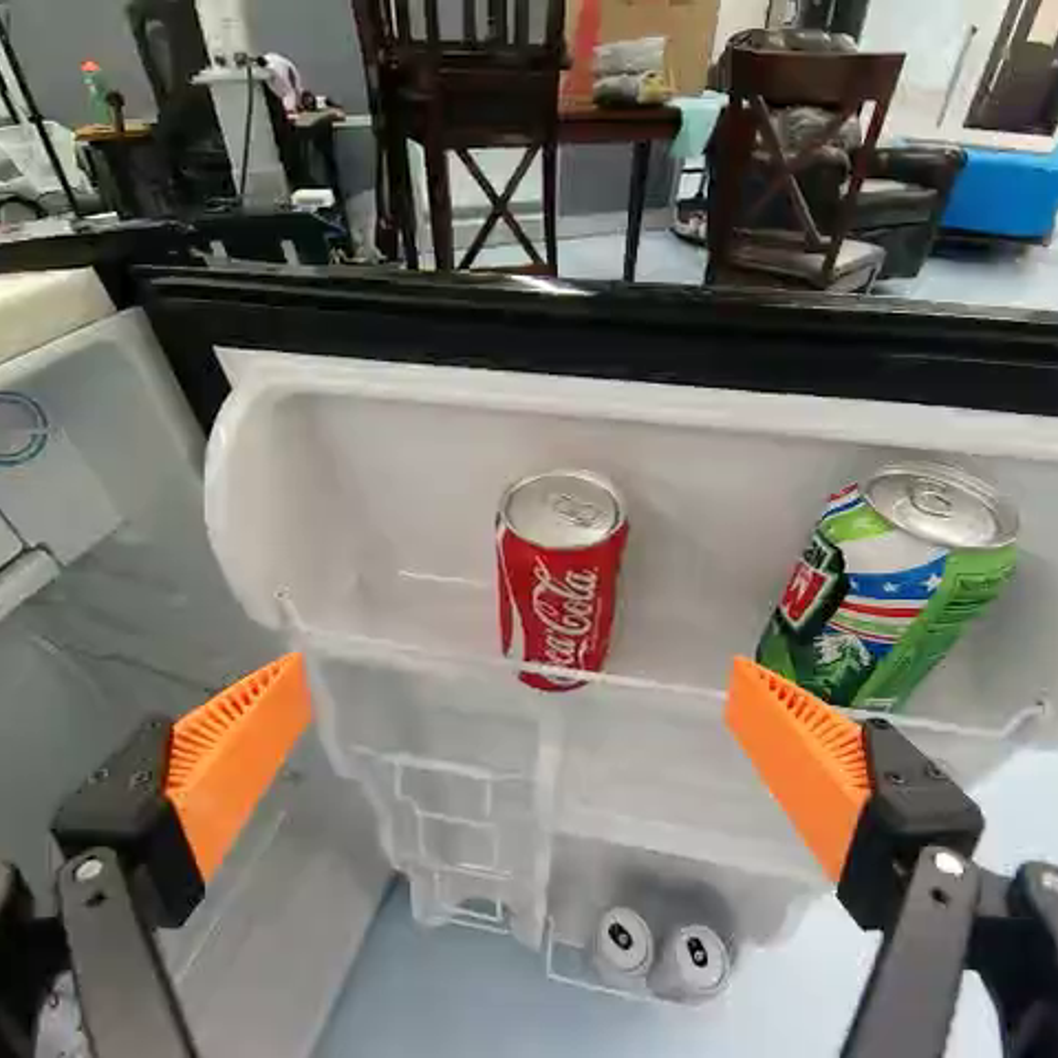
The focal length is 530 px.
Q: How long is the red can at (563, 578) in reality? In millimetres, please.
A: Approximately 91 millimetres.
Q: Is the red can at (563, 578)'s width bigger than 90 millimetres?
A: Nope.
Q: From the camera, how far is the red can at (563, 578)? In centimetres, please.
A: Approximately 21.3 centimetres.
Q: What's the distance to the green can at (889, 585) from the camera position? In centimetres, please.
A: Approximately 19.0 centimetres.
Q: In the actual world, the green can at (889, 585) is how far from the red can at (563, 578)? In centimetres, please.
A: Approximately 11.9 centimetres.
